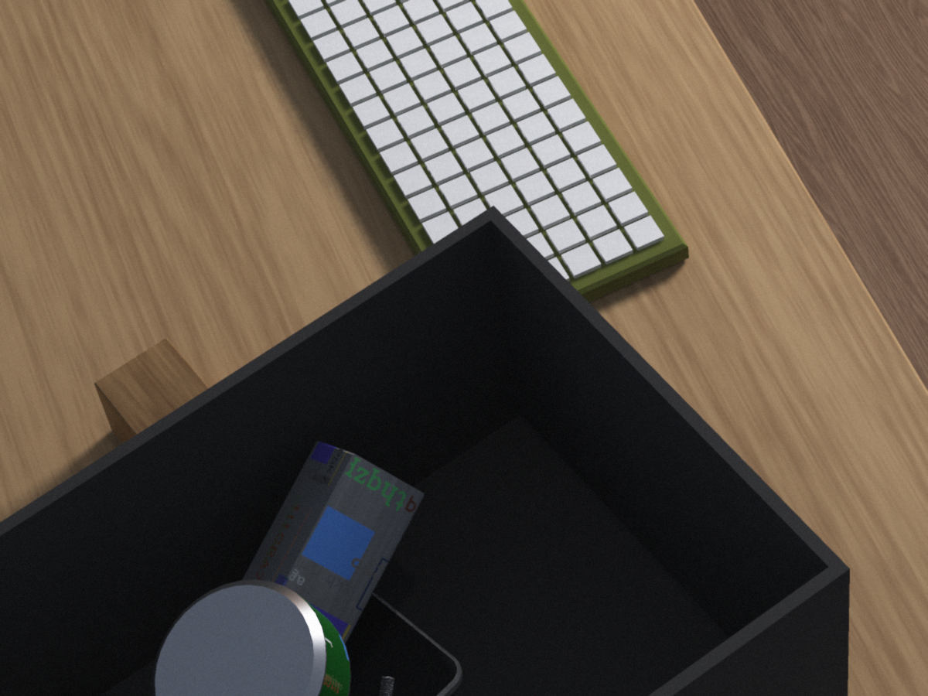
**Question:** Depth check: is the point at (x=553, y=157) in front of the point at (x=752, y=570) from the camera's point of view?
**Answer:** no

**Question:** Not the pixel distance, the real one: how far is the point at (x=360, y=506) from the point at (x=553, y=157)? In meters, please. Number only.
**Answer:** 0.31

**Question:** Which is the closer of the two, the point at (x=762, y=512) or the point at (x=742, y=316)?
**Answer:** point at (x=762, y=512)

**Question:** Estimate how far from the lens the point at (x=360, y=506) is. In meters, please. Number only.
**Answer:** 1.31

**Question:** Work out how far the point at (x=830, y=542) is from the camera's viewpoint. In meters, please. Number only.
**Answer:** 1.41

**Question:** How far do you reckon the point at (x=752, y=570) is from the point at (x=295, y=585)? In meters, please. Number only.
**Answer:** 0.21

